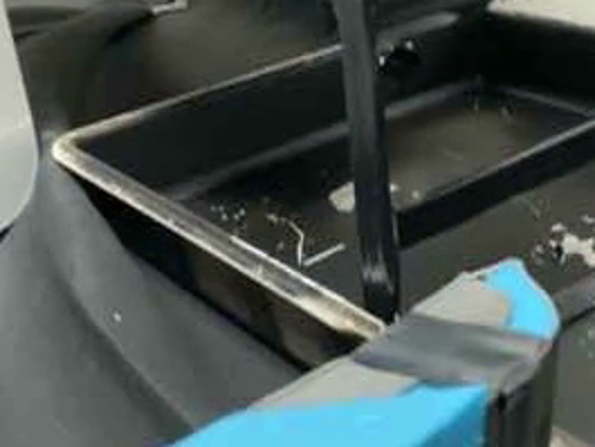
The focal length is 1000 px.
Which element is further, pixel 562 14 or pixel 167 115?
pixel 562 14

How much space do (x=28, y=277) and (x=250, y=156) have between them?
0.14 meters

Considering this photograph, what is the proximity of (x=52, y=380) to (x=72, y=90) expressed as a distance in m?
0.28

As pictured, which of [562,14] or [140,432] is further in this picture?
[562,14]

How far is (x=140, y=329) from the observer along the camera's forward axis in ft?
1.12

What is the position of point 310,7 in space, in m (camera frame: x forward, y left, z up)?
(0.761, -0.010, 0.165)

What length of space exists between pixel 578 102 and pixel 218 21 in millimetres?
351

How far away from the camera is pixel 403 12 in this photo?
26.7cm

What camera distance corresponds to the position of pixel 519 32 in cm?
57.1

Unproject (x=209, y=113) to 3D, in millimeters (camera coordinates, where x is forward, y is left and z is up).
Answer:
(497, 43, 54)

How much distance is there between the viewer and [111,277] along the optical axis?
37.1 centimetres

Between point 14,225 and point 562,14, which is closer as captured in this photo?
point 14,225

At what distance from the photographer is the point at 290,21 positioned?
30.39 inches

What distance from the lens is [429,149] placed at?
0.52 metres

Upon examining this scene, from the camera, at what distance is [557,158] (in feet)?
1.10

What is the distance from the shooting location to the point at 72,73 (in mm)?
625

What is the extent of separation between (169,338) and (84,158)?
5.15 inches

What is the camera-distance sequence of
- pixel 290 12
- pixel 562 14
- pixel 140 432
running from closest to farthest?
pixel 140 432
pixel 562 14
pixel 290 12

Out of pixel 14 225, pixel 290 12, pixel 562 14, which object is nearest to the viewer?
pixel 14 225

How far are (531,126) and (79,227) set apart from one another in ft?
0.84

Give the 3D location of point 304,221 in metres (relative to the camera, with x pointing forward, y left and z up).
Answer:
(0.460, -0.003, 0.001)

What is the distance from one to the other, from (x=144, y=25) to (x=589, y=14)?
14.53 inches

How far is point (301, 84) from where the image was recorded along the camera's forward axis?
52.5 cm
